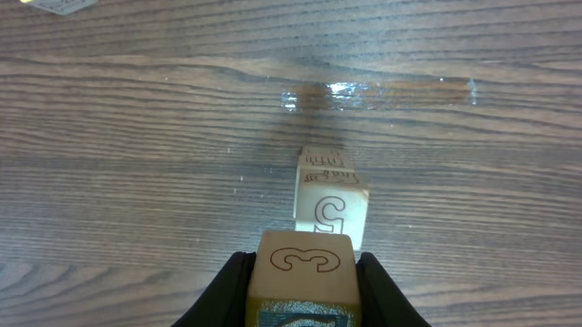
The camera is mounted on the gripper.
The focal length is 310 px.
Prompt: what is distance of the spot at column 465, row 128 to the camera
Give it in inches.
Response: Depth: 8.2 inches.

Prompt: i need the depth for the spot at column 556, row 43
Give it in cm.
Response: Around 19.3 centimetres.

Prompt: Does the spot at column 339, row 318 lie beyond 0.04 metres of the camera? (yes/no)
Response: Yes.

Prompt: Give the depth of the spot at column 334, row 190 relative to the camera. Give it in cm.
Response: The depth is 13.1 centimetres.

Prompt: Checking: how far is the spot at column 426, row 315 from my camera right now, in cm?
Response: 24.2 centimetres or so.

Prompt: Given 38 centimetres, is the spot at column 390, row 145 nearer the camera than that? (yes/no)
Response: Yes.

